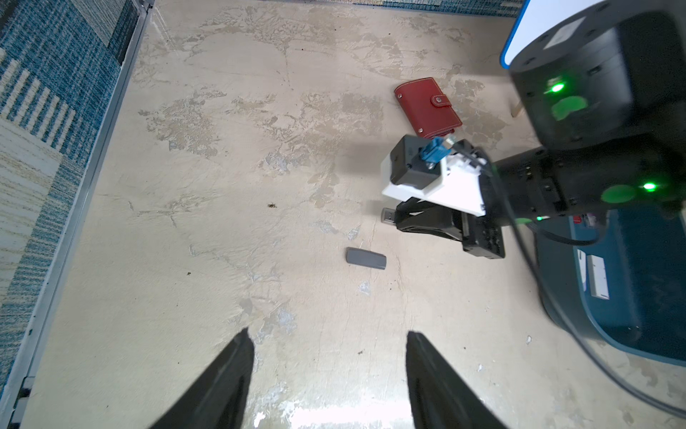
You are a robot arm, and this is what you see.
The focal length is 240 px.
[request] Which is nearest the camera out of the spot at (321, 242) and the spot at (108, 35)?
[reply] spot at (321, 242)
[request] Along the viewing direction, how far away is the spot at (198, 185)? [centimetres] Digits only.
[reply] 34.5
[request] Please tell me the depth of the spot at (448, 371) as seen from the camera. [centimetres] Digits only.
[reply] 7.2
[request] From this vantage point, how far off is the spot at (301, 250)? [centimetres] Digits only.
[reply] 32.7
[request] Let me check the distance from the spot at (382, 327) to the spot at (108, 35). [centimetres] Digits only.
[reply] 64.1
